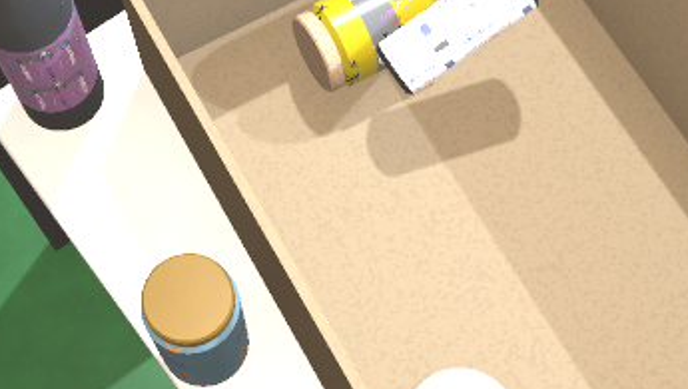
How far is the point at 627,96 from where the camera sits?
106.1 centimetres

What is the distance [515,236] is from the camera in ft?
3.316

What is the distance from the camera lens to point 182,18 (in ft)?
3.311

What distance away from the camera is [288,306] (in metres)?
0.912

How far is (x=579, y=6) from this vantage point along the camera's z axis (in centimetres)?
109.3

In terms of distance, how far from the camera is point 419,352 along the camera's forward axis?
3.190 ft

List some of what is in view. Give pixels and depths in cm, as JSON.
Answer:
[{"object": "jar", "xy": [196, 320], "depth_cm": 83.2}, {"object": "bottle", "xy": [26, 14], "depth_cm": 86.0}, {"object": "can", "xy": [457, 24], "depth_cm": 95.3}]

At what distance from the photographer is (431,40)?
957 mm
